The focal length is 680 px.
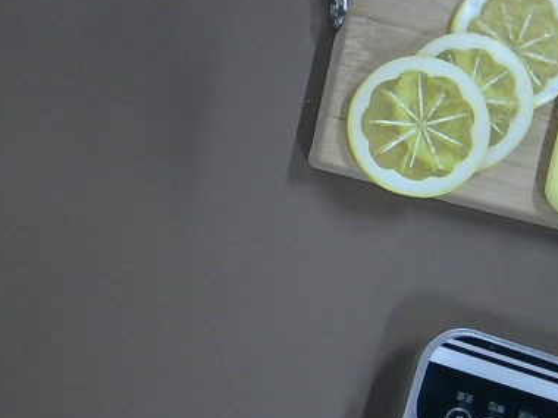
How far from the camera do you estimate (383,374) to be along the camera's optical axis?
303 mm

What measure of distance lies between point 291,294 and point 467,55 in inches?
4.89

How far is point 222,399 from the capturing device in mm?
289

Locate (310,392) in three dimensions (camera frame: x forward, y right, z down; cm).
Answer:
(29.6, 1.4, 8.0)

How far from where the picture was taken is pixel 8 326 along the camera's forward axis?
0.896 ft

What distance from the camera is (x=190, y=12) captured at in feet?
0.965

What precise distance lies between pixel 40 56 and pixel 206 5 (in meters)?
0.074

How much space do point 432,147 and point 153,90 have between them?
11.9 centimetres

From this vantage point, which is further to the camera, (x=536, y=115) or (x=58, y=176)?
(x=536, y=115)

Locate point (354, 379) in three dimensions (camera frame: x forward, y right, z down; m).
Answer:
(0.300, 0.033, 0.075)

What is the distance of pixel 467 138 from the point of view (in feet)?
0.948

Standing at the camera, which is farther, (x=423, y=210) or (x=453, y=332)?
(x=423, y=210)

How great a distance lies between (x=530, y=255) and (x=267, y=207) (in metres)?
0.123

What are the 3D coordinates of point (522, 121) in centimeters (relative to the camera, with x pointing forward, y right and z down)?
(29.4, 10.1, -3.7)

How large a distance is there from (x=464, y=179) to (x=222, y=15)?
0.406 ft

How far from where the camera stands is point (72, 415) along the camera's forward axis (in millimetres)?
276

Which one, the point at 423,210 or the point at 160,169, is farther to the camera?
the point at 423,210

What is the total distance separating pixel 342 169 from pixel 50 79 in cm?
12.8

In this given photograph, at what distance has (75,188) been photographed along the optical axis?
0.281 m

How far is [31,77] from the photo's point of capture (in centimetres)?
28.0

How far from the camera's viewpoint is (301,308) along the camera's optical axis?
0.976 ft
